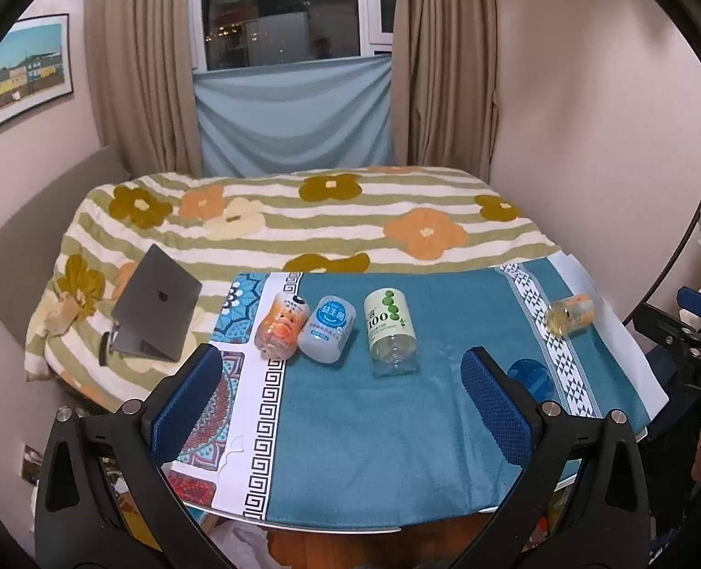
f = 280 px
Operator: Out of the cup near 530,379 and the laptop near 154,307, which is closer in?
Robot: The cup
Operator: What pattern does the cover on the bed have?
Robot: The bed cover has wavy stripes with large flowers on top of them.
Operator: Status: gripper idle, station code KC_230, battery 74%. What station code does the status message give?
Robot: The station code is KC_230.
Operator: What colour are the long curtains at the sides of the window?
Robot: Brownish beige
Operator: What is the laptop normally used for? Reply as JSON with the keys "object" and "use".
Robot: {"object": "laptop", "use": "computing tasks such as typing, browsing and watching videos"}
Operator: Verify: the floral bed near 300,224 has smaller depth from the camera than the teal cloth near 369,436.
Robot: No
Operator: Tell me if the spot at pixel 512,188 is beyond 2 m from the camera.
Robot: No
